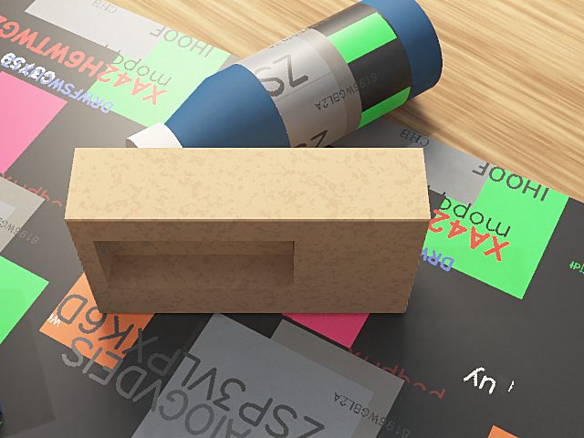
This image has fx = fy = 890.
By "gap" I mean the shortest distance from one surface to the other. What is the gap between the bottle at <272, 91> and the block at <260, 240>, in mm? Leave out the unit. 5
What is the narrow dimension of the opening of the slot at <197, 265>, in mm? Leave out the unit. 31
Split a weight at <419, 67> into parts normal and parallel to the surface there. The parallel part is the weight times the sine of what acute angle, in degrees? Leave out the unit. 66
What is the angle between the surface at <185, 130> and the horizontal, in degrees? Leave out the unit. 20
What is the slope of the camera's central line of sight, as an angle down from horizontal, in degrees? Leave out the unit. 57
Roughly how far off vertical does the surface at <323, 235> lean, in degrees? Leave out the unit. 0
